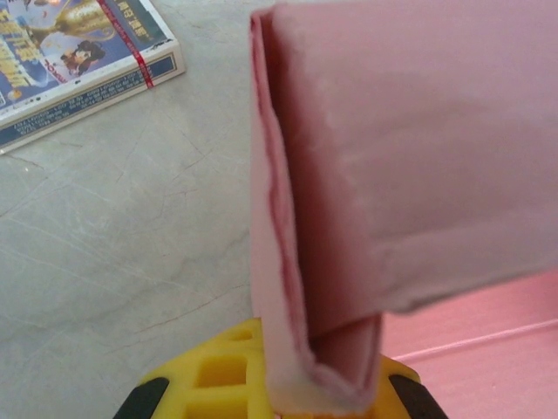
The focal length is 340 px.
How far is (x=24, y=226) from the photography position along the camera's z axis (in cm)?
13.1

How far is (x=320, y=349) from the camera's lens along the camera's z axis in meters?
0.07

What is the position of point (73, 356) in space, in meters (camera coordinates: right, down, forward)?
(-0.070, 0.051, 0.118)

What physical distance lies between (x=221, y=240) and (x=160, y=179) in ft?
0.12

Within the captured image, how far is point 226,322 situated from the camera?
0.13 metres

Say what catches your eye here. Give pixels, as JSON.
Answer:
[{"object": "doubled wall", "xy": [418, 157]}]

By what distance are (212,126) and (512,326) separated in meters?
0.15

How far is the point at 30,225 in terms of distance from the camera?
0.13 m

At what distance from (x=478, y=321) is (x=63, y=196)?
172 millimetres

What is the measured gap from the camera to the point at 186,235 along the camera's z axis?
0.446 feet

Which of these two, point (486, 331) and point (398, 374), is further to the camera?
point (486, 331)

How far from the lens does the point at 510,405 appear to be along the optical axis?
5.02 inches

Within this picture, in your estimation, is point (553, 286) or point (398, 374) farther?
point (553, 286)

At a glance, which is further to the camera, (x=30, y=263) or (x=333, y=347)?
(x=30, y=263)

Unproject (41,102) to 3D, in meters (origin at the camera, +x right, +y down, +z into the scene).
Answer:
(-0.088, -0.041, 0.128)

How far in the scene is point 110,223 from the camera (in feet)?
0.44

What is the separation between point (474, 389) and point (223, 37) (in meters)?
0.19

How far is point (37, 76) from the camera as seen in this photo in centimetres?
13.1
